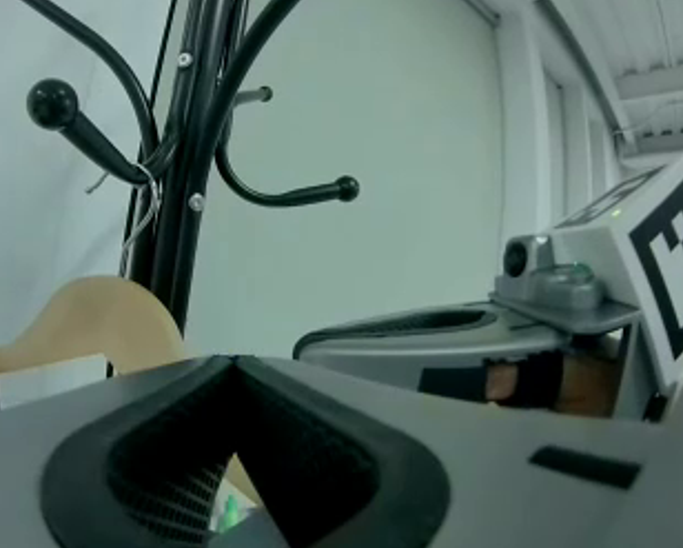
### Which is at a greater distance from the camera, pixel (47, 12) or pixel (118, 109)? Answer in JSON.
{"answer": "pixel (118, 109)"}

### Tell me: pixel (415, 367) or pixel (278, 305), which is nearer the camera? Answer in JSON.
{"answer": "pixel (415, 367)"}

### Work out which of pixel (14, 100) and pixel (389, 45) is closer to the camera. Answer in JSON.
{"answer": "pixel (14, 100)"}

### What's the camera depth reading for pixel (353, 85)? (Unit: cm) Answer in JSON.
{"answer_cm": 88.9}

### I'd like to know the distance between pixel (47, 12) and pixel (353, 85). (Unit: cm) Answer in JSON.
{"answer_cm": 87.0}

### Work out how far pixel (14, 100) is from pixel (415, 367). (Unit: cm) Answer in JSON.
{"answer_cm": 58.7}

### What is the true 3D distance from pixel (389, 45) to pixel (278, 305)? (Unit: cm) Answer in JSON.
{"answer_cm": 89.8}

